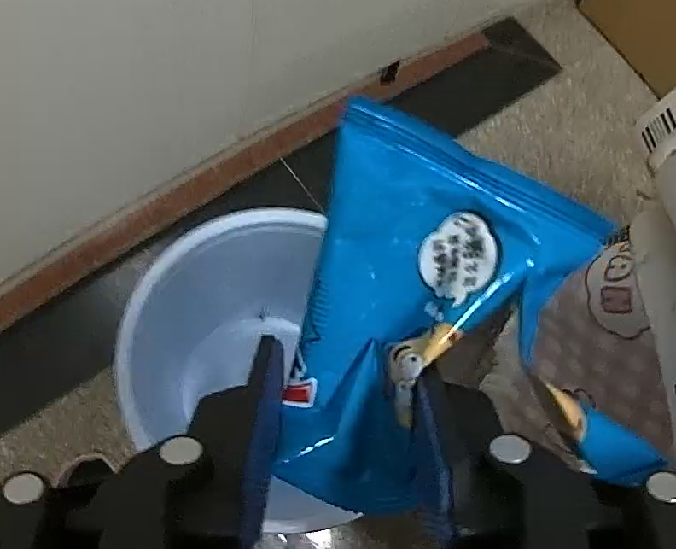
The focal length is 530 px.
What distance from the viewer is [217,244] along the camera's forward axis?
16.00 inches

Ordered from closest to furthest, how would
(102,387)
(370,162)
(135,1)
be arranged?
(370,162), (135,1), (102,387)

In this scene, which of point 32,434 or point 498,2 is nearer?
point 32,434

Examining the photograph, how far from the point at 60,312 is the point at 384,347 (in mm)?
605

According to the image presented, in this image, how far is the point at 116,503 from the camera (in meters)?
0.07

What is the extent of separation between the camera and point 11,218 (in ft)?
1.44

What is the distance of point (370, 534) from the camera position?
23.83 inches

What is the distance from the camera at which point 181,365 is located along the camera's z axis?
0.51m

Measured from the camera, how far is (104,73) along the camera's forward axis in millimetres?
366

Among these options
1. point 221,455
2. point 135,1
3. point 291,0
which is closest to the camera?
point 221,455

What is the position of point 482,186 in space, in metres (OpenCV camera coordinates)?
(0.031, -0.018, 0.108)

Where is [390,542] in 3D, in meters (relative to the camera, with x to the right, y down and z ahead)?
(0.066, 0.343, 0.606)

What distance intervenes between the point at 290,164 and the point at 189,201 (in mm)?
155

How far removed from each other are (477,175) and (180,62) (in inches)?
15.41

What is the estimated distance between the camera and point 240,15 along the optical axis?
1.363 ft

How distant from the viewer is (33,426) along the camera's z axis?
0.55 metres

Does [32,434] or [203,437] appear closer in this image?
[203,437]

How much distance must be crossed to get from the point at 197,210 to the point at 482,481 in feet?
2.14

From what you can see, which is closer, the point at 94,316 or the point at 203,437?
the point at 203,437

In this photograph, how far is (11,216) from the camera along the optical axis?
43.6 centimetres

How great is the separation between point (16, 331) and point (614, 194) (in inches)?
37.96

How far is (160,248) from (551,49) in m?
0.82

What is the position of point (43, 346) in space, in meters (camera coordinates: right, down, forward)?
(-0.365, 0.098, 0.578)
